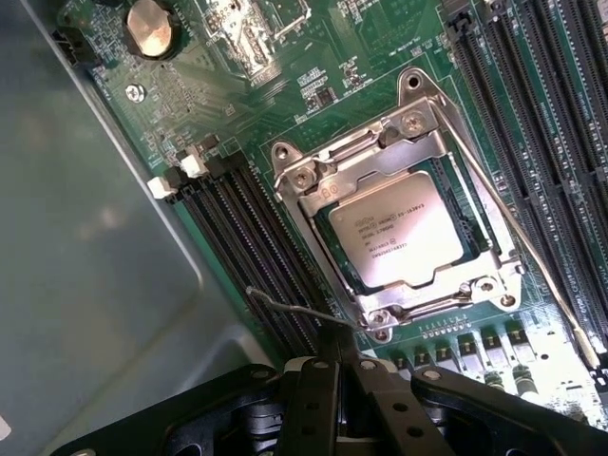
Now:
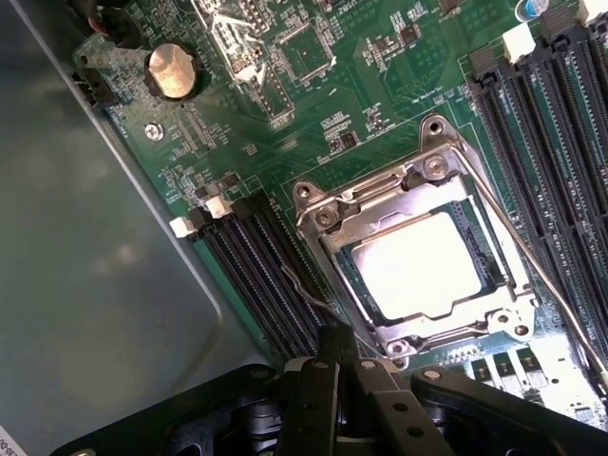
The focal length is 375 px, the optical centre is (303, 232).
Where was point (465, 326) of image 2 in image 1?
[449, 296]
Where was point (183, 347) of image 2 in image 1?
[159, 308]
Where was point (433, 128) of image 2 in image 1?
[412, 83]
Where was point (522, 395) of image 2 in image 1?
[511, 372]
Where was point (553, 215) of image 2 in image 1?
[539, 174]
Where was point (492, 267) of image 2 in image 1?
[475, 231]
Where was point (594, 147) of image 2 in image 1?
[581, 99]
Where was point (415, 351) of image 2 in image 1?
[397, 321]
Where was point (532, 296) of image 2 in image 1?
[518, 263]
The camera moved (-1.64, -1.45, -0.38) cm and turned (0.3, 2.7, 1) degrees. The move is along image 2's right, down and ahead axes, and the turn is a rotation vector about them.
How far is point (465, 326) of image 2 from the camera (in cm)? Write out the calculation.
Same point in image 1: (449, 296)
Lens distortion: small
With the camera's turn undone = (449, 296) rotated by (-0.3, -2.7, -1) degrees = (430, 295)
Disparity in x = 430 - 465 = -35 px
Pixels from centre = 430 - 303 = 127 px
Depth = (focal length * move right - pixels from centre * move ahead) / disparity = (375 * (-1.64) - 127 * (-0.38)) / (-35) = (-615 - (-48.26)) / (-35) = -566.74 / (-35) = 16.2 cm
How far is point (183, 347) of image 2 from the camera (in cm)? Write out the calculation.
Same point in image 1: (159, 308)
Lens distortion: small
With the camera's turn undone = (159, 308) rotated by (-0.3, -2.7, -1) degrees = (140, 314)
Disparity in x = 140 - 183 = -43 px
Pixels from centre = 140 - 303 = -163 px
Depth = (focal length * move right - pixels from centre * move ahead) / disparity = (375 * (-1.64) - (-163) * (-0.38)) / (-43) = (-615 - 61.94) / (-43) = -676.94 / (-43) = 15.7 cm
